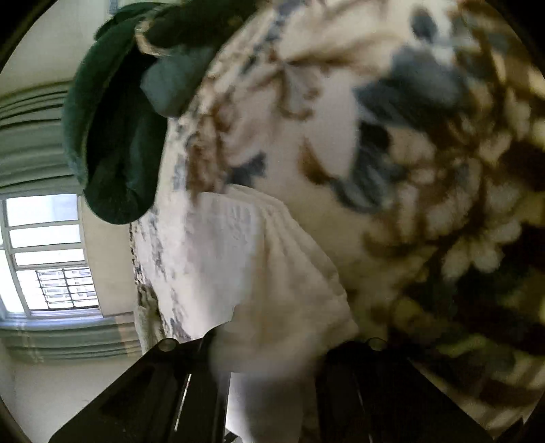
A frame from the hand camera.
Input: Find the distance between the surface at (246, 155) and the camera.
(A) 3.0 inches
(B) 5.6 inches
Output: (B)
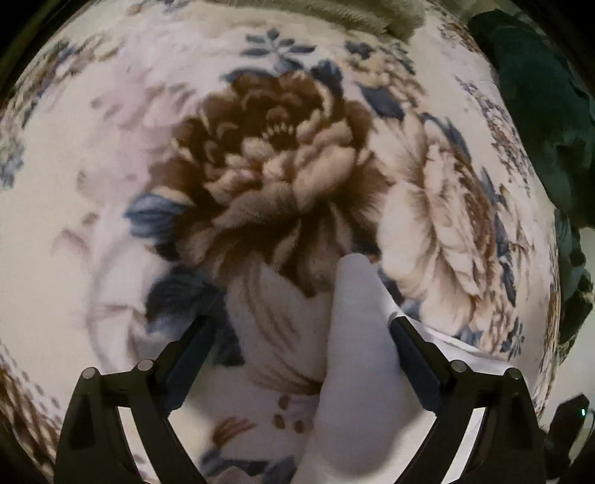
Input: Find the distance between the surface at (205, 245) and the camera.
(A) 6.5 inches
(B) 4.2 inches
Output: (B)
